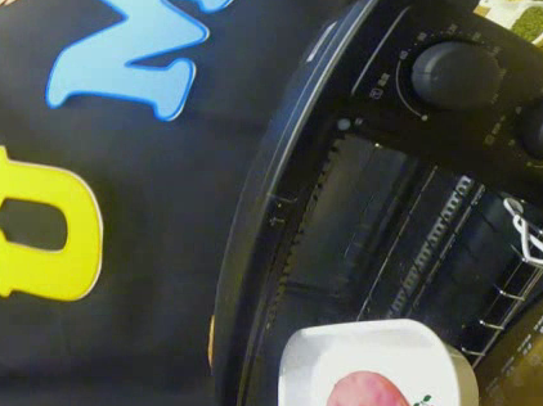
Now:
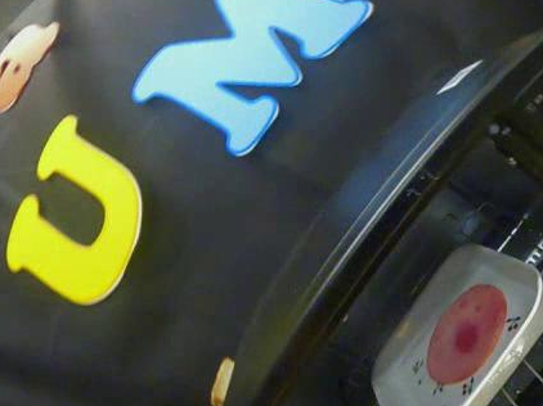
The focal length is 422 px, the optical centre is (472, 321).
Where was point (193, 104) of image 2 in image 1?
[110, 89]
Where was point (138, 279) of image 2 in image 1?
[116, 260]
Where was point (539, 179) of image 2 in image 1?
[416, 154]
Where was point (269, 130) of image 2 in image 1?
[192, 88]
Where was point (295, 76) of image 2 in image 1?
[202, 32]
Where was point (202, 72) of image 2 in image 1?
[108, 59]
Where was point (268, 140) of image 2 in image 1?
[194, 97]
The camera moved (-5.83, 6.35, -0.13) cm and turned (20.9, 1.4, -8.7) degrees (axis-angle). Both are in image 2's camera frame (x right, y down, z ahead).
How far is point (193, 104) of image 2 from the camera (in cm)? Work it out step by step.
In image 1: (110, 89)
Lens distortion: too large to triangulate
Depth ≈ 48.1 cm
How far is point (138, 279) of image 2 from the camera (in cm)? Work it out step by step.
In image 1: (116, 260)
Lens distortion: too large to triangulate
Depth ≈ 56.3 cm
